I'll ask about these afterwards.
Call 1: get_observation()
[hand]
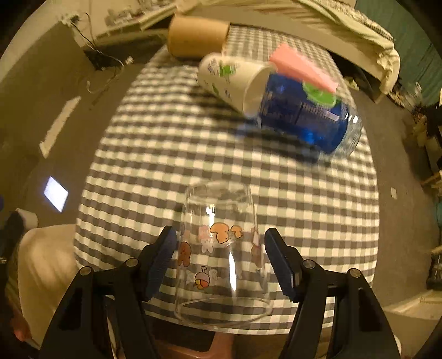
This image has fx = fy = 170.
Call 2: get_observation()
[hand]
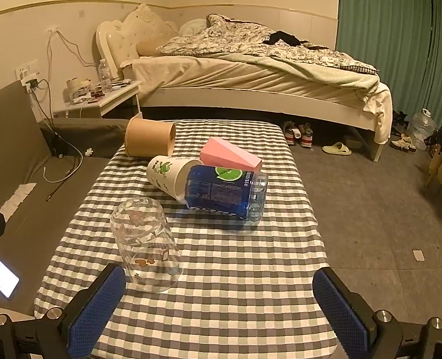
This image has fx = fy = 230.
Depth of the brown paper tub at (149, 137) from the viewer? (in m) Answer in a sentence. The distance between the lens and the brown paper tub at (149, 137) is 0.41 m.
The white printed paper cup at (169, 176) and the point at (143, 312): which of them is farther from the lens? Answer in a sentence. Given the white printed paper cup at (169, 176) and the point at (143, 312), the farther one from the lens is the white printed paper cup at (169, 176).
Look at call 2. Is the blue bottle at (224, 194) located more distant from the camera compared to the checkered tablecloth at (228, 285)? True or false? true
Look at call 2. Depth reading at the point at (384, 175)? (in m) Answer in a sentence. The depth of the point at (384, 175) is 1.33 m.
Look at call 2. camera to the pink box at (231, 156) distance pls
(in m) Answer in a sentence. From the lens, the pink box at (231, 156) is about 0.37 m away.
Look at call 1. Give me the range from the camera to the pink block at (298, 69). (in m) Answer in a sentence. Along the camera's viewing axis, the pink block at (298, 69) is 0.16 m out.
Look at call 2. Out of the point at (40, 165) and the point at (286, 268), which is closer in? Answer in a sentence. Comparing how far the point at (40, 165) and the point at (286, 268) are from the camera, the nearer is the point at (286, 268).
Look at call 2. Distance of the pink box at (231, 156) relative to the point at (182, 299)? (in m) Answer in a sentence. From the point at (182, 299) to the pink box at (231, 156) it is 0.23 m.
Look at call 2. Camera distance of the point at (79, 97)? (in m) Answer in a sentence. Measured from the camera, the point at (79, 97) is 1.04 m away.
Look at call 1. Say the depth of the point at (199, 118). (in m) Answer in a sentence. The camera sees the point at (199, 118) at a depth of 0.19 m.
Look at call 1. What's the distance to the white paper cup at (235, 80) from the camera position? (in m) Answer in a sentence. The white paper cup at (235, 80) is at a depth of 0.15 m.
